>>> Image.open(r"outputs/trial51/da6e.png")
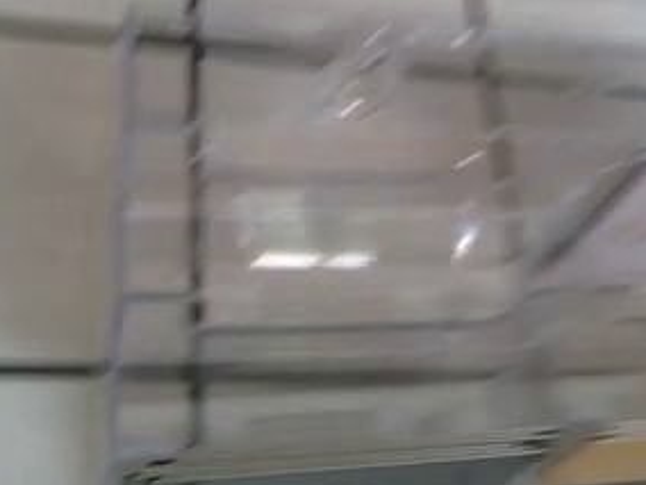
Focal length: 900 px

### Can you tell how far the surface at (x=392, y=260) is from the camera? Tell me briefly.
About 26.7 cm.

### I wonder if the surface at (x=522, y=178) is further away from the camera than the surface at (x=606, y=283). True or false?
True.

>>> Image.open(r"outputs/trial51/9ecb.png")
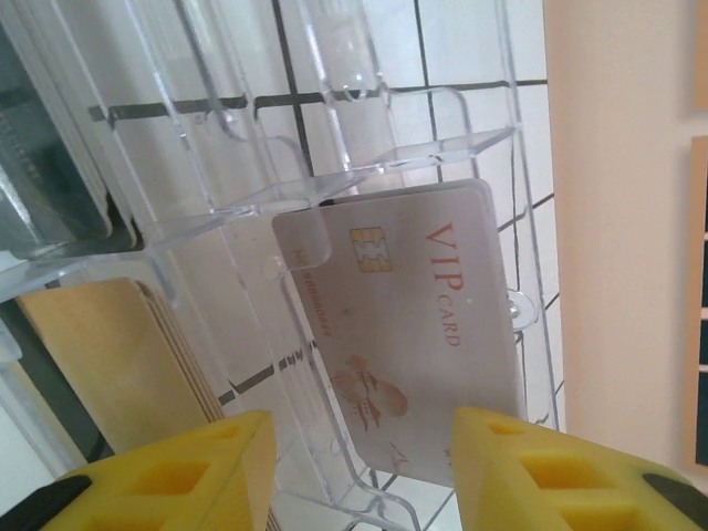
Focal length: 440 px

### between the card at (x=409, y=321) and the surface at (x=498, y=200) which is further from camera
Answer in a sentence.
The surface at (x=498, y=200) is further.

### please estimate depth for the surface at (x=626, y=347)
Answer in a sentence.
That's 43.3 cm.

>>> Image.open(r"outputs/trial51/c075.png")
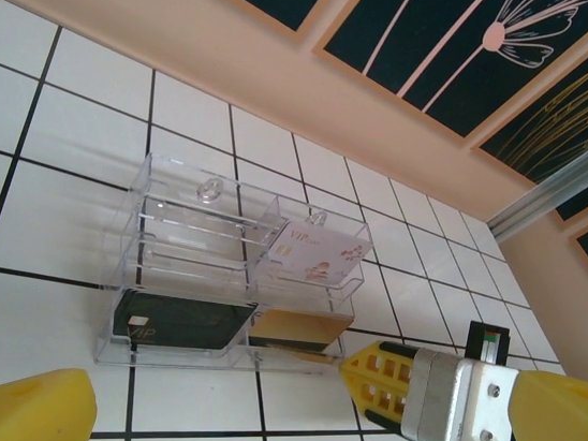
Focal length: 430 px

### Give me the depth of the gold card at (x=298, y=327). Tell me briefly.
33.9 cm, roughly.

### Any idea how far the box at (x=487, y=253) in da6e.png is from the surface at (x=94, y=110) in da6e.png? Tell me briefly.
Around 12.5 cm.

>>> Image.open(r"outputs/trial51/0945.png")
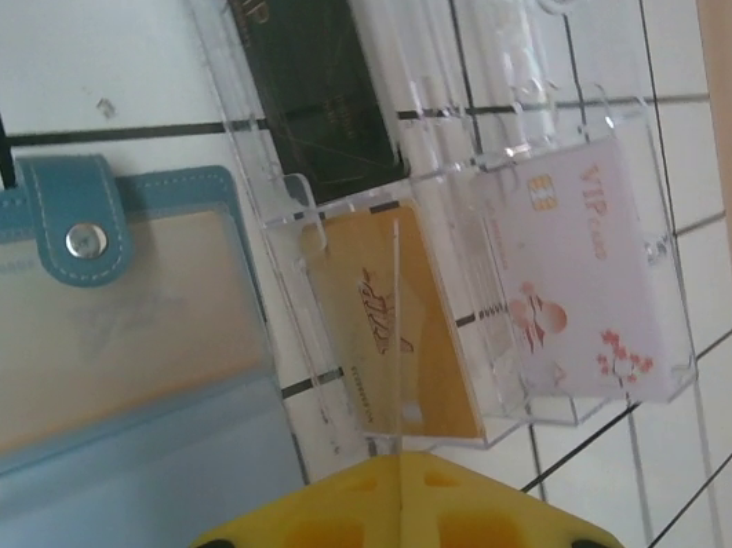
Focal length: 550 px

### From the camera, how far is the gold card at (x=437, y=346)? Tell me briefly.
18.6 cm, roughly.

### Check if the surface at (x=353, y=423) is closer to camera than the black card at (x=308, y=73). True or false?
False.

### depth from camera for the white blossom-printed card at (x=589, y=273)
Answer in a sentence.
That's 18.3 cm.

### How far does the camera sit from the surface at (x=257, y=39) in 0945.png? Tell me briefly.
19.1 cm.

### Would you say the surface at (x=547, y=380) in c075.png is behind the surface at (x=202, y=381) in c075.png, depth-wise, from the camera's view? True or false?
False.

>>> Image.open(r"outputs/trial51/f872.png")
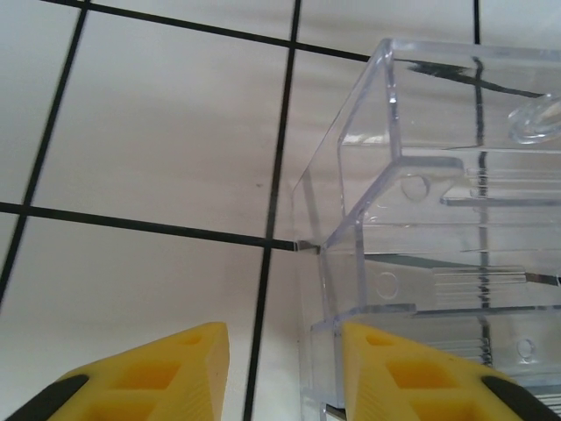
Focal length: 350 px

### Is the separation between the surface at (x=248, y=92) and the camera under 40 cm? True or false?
True.

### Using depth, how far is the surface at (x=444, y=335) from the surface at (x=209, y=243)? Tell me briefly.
Looks like 10.3 cm.

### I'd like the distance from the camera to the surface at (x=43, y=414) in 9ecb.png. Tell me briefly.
Roughly 11.1 cm.

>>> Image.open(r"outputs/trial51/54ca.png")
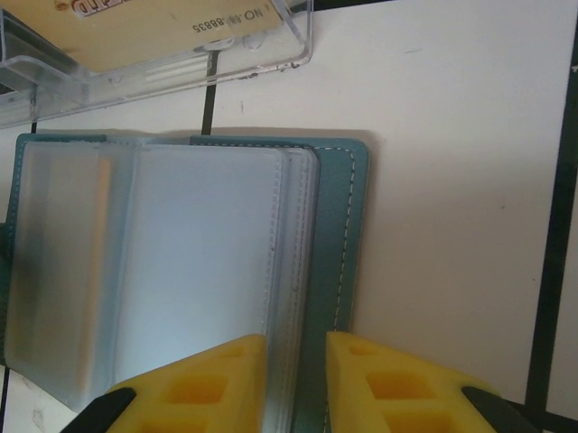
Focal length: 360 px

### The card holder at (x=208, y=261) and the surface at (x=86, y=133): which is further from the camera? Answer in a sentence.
The surface at (x=86, y=133) is the farther one.

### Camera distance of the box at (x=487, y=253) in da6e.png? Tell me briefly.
Roughly 27.8 cm.

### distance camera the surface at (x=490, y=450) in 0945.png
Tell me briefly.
Roughly 26.9 cm.

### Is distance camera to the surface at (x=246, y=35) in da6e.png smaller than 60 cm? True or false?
True.

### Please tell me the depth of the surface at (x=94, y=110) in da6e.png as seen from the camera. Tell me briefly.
25.6 cm from the camera.

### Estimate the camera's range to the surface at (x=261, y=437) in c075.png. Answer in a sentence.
The camera is 30.5 cm from the surface at (x=261, y=437) in c075.png.

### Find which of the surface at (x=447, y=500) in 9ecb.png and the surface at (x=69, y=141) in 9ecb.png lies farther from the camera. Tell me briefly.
The surface at (x=447, y=500) in 9ecb.png, I'd say.

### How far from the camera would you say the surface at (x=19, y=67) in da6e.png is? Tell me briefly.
Approximately 25.3 cm.

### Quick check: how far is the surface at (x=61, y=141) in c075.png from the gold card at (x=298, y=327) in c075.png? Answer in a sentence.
That's roughly 25.3 cm.

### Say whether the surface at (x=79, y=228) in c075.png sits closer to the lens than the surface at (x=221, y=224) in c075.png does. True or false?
True.

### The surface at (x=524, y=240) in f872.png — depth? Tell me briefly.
Around 15.7 cm.

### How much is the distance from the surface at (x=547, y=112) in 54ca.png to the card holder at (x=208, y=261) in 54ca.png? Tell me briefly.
Close to 9.1 cm.

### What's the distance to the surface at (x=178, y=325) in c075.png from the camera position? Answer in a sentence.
I'd say 28.9 cm.

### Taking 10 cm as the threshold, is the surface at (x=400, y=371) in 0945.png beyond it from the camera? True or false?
True.

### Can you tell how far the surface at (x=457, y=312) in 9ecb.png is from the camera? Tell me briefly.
Close to 9.4 cm.

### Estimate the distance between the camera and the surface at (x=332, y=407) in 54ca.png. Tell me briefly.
Maybe 8.6 cm.

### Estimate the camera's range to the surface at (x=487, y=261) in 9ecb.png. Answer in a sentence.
The surface at (x=487, y=261) in 9ecb.png sits about 8.7 cm away.

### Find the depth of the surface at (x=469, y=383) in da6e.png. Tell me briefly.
Maybe 26.1 cm.

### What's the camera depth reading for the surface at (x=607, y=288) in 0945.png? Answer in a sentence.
It's about 18.0 cm away.

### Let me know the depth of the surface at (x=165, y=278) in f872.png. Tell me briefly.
13.9 cm, roughly.

